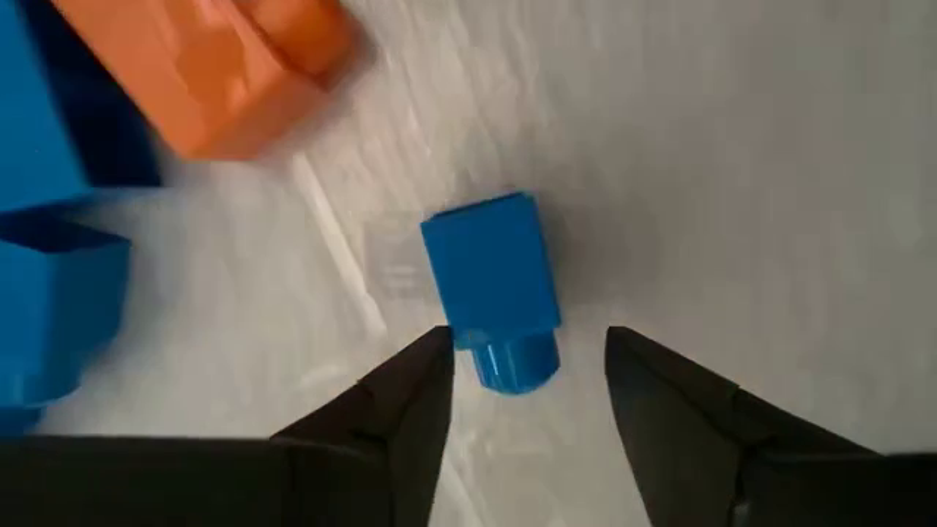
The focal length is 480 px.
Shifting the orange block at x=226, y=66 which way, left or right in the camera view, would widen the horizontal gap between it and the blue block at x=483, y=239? left
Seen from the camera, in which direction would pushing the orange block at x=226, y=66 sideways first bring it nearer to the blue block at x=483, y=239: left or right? right
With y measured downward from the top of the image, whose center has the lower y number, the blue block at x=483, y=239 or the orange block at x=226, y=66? the orange block
